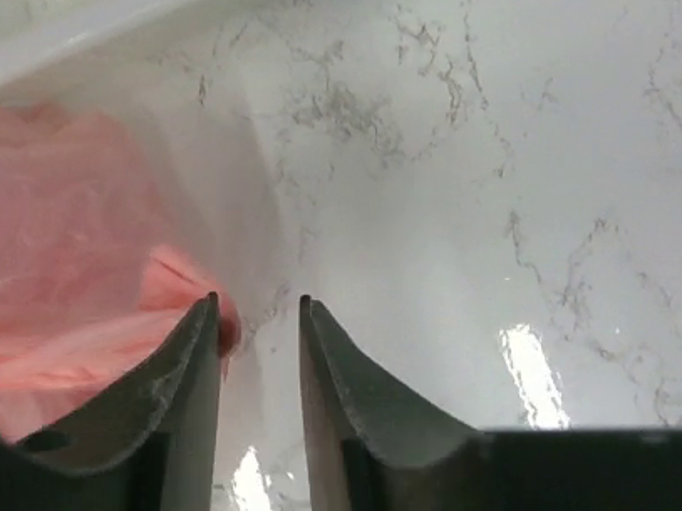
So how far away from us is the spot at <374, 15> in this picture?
27.8 cm.
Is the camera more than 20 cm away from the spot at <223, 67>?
Yes.
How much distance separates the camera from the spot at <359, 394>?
9.3 cm.
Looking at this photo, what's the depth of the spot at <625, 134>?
26.1 cm.
